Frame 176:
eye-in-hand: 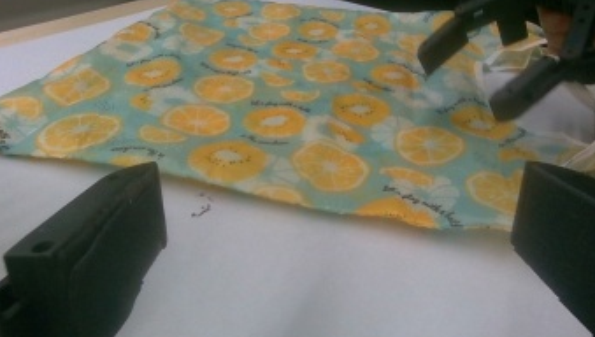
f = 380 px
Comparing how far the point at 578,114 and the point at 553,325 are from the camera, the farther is the point at 578,114.
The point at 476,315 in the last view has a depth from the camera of 18.0 cm.
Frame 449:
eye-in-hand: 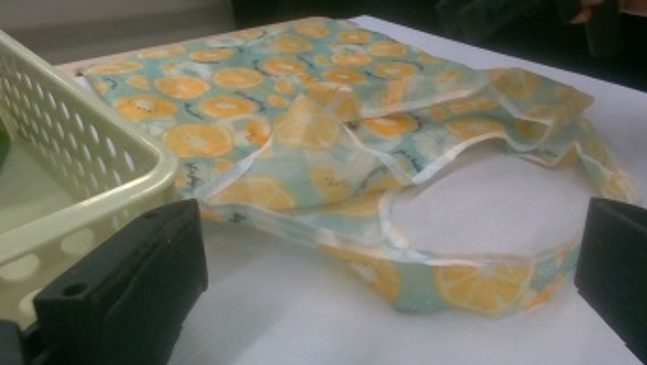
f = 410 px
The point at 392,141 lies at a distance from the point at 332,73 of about 14.8 cm.
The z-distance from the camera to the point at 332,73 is 43.2 cm.
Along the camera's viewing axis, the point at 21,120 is 26.7 cm out.
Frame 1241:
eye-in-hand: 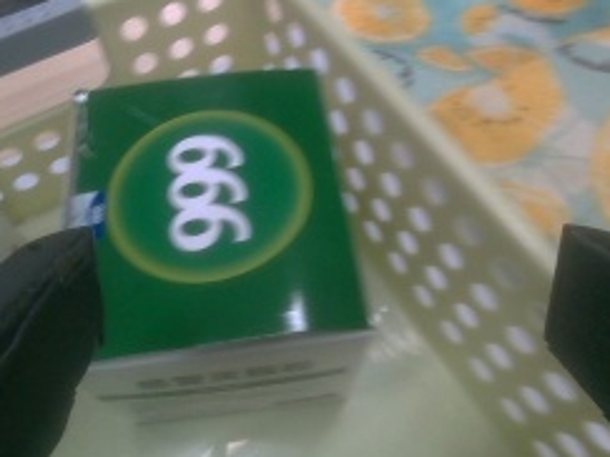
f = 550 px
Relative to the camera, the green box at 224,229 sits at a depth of 13.8 cm.
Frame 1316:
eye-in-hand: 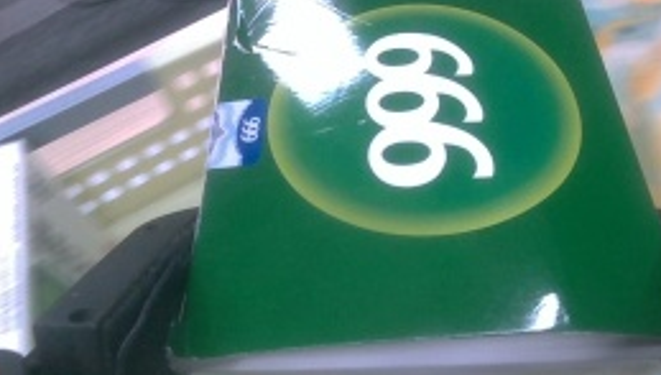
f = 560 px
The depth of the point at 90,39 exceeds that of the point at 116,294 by 126.1 cm.
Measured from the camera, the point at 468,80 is 8.8 cm away.
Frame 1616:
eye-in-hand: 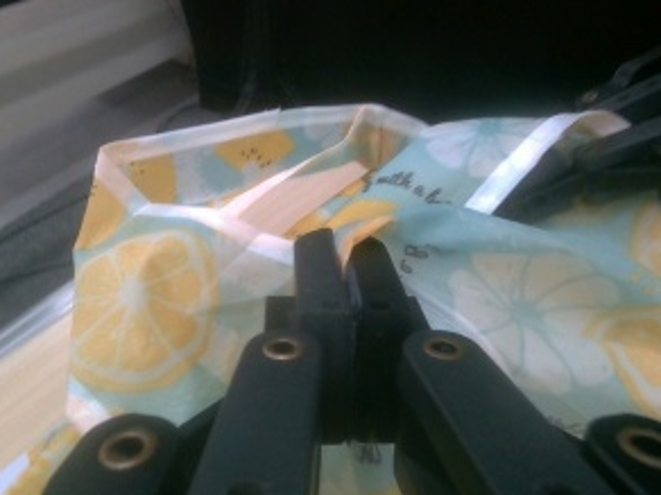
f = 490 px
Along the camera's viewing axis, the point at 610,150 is 18.9 cm out.
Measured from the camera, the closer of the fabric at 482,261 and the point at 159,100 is the fabric at 482,261.
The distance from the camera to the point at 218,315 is 15.9 cm.
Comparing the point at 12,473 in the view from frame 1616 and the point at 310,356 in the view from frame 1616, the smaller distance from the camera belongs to the point at 310,356 in the view from frame 1616.
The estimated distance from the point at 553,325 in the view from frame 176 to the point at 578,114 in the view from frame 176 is 22.8 cm.
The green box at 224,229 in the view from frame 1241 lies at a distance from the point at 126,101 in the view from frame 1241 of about 5.5 cm.
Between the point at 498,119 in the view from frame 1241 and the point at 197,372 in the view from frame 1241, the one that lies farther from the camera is the point at 498,119 in the view from frame 1241.
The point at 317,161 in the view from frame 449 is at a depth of 25.0 cm.
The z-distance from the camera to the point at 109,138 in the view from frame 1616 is 165.9 cm.
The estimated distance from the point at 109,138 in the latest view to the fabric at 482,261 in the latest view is 177.1 cm.
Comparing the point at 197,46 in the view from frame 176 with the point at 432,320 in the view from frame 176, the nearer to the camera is the point at 432,320 in the view from frame 176.
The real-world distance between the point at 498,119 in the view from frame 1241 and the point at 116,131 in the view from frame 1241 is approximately 17.4 cm.
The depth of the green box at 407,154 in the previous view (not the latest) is 8.2 cm.
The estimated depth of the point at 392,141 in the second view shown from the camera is 31.8 cm.
